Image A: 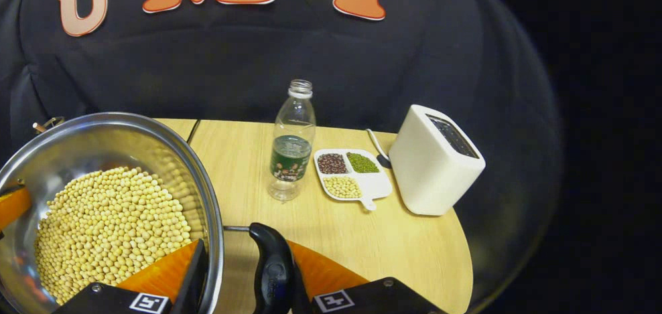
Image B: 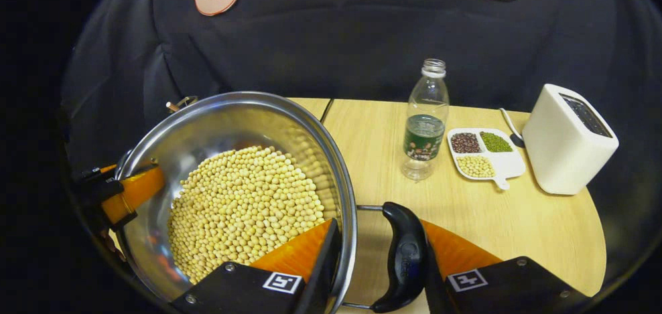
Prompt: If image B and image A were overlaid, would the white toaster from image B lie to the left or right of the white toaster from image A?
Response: right

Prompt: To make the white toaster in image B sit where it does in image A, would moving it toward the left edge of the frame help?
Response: yes

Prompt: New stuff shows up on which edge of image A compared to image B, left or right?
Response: right

